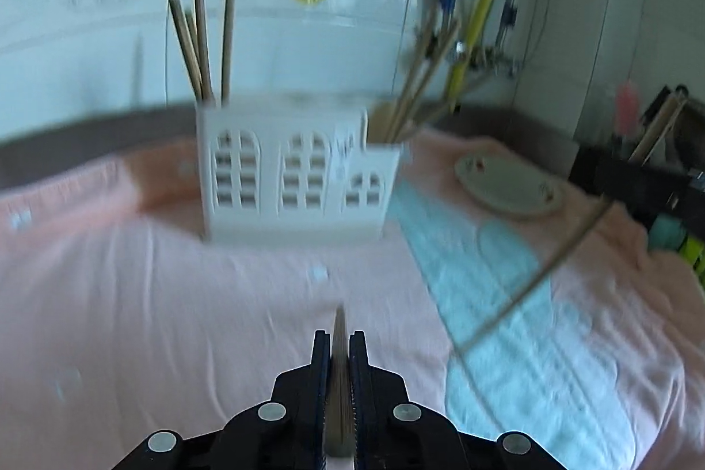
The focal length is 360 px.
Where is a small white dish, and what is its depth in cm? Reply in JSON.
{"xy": [514, 188], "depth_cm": 53.6}
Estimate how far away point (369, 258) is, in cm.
35.8
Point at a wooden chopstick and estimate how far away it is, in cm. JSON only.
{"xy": [191, 60], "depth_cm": 22.7}
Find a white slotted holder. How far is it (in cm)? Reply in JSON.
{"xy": [286, 172], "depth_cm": 30.6}
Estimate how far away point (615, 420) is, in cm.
21.5
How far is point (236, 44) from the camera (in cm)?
36.2
